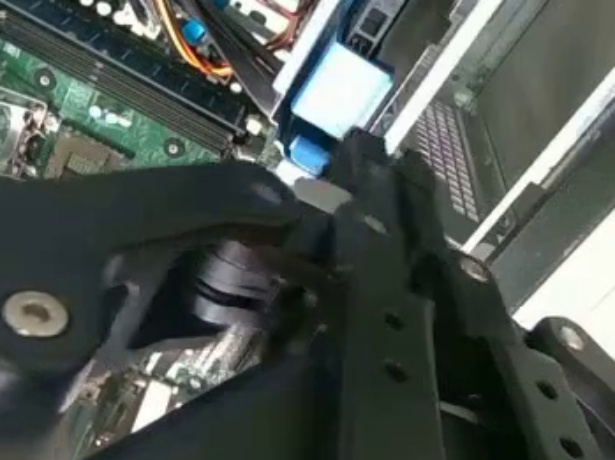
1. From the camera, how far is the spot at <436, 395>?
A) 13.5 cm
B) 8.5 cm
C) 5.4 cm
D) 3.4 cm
B
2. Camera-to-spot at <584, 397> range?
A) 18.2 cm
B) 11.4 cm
B
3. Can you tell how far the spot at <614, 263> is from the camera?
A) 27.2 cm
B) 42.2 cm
B
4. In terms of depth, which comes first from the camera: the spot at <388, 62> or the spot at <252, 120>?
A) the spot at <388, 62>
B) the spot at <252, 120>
A
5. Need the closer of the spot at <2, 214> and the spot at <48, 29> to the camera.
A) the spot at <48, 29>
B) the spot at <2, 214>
B
